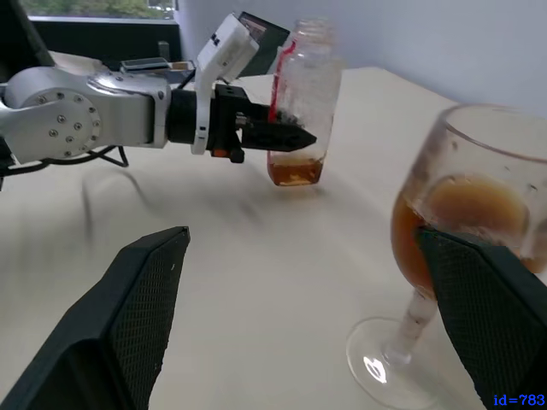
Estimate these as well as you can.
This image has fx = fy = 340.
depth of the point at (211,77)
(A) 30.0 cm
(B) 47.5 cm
(A) 30.0 cm
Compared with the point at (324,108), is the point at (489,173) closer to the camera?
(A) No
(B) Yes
(B) Yes
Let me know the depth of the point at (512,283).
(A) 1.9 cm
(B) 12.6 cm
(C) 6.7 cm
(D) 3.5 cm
(C) 6.7 cm
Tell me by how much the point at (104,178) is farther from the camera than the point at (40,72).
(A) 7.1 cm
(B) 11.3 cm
(B) 11.3 cm
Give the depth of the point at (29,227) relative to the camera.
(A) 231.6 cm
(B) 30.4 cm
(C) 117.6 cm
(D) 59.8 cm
(B) 30.4 cm
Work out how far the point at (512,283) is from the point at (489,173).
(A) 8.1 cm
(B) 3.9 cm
(A) 8.1 cm
